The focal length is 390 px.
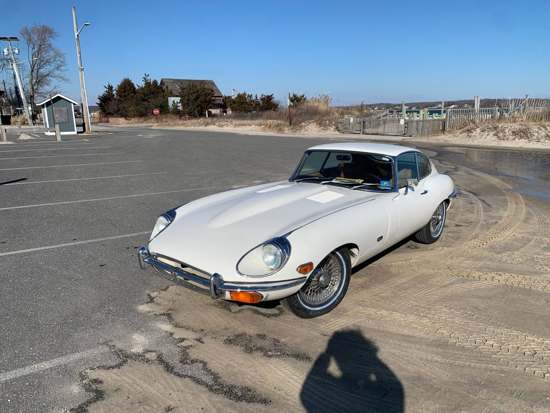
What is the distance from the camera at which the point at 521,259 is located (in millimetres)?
4859

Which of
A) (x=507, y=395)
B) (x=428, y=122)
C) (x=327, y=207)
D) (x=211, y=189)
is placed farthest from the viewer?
(x=428, y=122)

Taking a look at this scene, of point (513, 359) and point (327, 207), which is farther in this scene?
point (327, 207)

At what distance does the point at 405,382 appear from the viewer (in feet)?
8.90

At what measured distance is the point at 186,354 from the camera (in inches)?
120

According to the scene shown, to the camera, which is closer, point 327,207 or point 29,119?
point 327,207

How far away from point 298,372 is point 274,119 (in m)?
40.3

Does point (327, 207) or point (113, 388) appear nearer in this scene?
point (113, 388)

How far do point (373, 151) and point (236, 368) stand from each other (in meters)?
3.06

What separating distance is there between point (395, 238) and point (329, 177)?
1095mm

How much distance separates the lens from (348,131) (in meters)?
34.0

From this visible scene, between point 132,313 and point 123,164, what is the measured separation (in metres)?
11.1

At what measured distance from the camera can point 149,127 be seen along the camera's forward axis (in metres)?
51.0

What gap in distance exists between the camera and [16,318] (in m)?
3.56

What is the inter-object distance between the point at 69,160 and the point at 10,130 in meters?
29.5

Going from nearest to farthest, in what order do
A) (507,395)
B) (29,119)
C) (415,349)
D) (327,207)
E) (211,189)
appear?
1. (507,395)
2. (415,349)
3. (327,207)
4. (211,189)
5. (29,119)

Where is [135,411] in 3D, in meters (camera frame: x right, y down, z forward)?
(-0.88, 1.29, 2.48)

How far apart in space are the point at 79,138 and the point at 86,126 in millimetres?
6364

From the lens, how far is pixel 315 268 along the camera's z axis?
3.36m

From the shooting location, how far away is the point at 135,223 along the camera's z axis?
6.50 meters

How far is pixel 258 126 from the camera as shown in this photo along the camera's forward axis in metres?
42.4

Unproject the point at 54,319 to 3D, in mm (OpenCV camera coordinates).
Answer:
(-1986, 1019, 3551)

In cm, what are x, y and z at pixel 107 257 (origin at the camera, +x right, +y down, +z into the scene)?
(-215, 65, 505)
